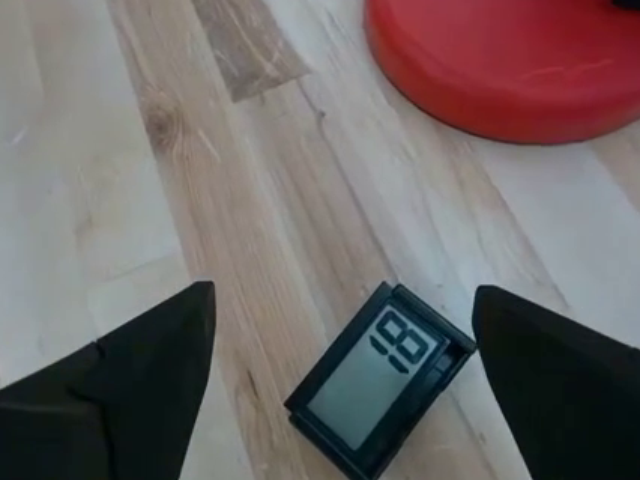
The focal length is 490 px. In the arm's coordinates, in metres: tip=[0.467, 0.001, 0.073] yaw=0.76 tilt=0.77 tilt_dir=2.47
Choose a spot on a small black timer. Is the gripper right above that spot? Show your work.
Small black timer: pixel (382, 381)
Where the gripper would land: (357, 351)
Offset right in the picture: about 0.008 m
Offset up in the picture: about -0.010 m
Picture right, in the arm's axes = (cos(yaw), sin(yaw)) = (cos(0.76), sin(0.76)) = (0.725, 0.689)
Picture up, in the arm's axes = (-sin(yaw), cos(yaw)) = (-0.689, 0.725)
Move = offset right * picture right + offset up * picture up = 0.008 * (0.725, 0.689) + (-0.010) * (-0.689, 0.725) = (0.013, -0.002) m
Goal = tip + move = (0.467, 0.001) + (0.013, -0.002) = (0.480, -0.001) m
Distance to move = sqrt(0.013^2 + (-0.002)^2) = 0.013 m
Lined up (within 0.02 m)? 0.013 < 0.02, so yes
